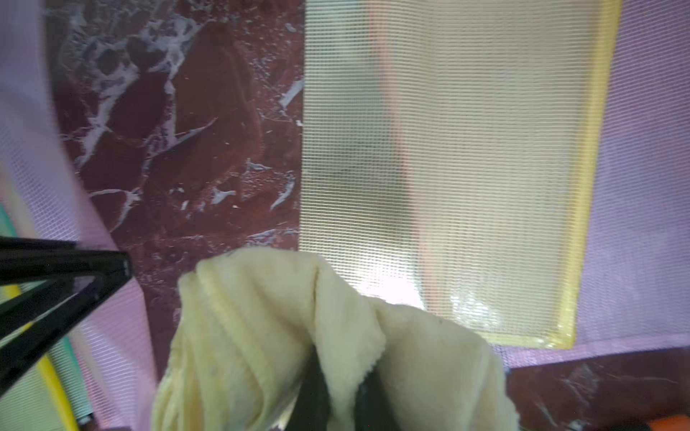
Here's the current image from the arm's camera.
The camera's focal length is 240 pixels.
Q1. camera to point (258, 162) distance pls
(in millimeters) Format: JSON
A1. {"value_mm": 227}

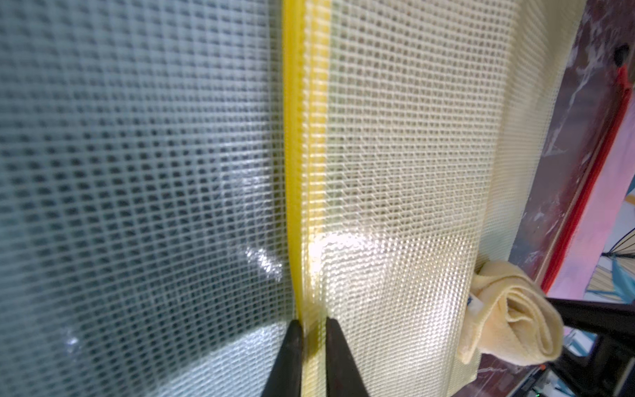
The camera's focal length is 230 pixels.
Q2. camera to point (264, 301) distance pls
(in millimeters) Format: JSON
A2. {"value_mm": 95}

